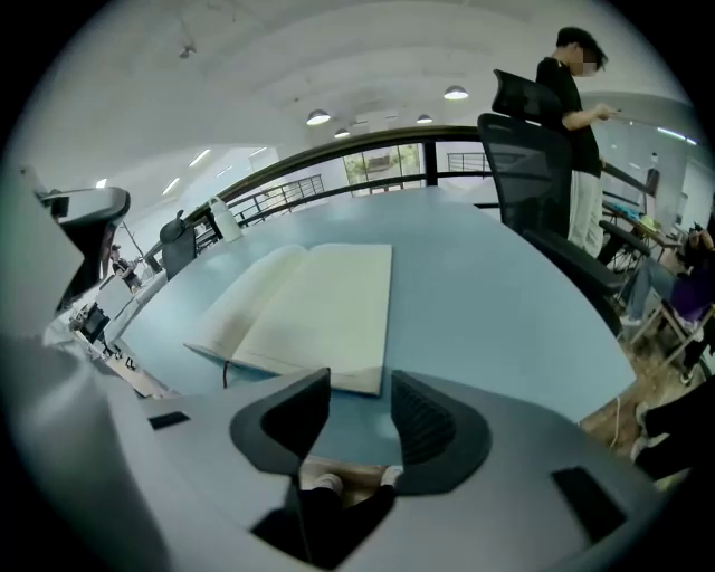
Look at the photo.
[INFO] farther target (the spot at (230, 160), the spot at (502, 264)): the spot at (230, 160)
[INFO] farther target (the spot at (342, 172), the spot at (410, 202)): the spot at (342, 172)
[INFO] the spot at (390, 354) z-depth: 12.7 cm
